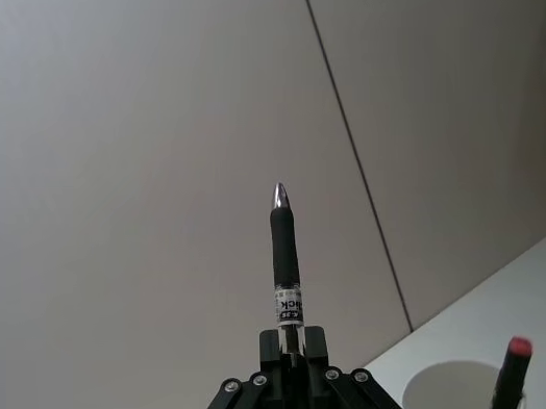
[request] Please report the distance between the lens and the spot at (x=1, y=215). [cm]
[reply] 38.5 cm
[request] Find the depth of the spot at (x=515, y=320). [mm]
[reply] 532 mm
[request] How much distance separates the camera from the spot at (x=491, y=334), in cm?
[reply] 52.4 cm
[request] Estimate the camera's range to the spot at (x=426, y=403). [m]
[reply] 0.344 m
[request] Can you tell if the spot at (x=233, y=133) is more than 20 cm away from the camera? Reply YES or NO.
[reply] YES
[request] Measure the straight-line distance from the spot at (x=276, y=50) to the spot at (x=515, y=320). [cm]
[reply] 46.0 cm
